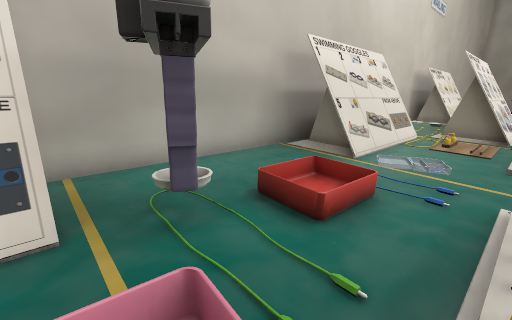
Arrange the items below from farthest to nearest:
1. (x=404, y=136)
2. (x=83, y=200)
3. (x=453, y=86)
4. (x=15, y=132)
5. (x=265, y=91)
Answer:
(x=453, y=86)
(x=404, y=136)
(x=265, y=91)
(x=83, y=200)
(x=15, y=132)

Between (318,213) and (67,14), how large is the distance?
16.80 inches

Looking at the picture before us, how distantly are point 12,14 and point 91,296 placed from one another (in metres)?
0.367

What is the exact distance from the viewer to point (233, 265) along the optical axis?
0.202 m

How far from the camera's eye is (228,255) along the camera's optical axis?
0.214 m

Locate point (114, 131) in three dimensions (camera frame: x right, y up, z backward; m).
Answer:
(-0.236, 0.048, -0.420)

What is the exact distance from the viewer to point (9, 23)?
0.803 feet

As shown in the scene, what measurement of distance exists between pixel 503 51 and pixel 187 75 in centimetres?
311.1

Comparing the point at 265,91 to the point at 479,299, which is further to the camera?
the point at 265,91

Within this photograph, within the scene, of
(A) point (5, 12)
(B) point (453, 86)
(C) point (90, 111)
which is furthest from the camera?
(B) point (453, 86)

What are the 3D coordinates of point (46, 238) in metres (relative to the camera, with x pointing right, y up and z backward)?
(-0.178, -0.067, -0.214)

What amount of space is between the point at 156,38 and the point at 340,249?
23.2 cm

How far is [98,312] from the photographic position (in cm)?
11.5

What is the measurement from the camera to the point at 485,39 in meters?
2.237

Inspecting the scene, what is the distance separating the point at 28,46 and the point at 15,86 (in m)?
0.149

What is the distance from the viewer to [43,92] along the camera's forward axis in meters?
0.350

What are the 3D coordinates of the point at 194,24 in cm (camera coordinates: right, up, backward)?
(-4.8, 10.7, -19.8)

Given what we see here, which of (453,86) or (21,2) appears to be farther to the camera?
(453,86)

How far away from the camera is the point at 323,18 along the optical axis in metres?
0.713

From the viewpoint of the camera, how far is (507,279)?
0.160 m

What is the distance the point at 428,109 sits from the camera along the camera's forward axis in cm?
129.8

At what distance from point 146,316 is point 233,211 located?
0.527 ft

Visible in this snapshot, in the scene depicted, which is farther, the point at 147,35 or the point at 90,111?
the point at 90,111
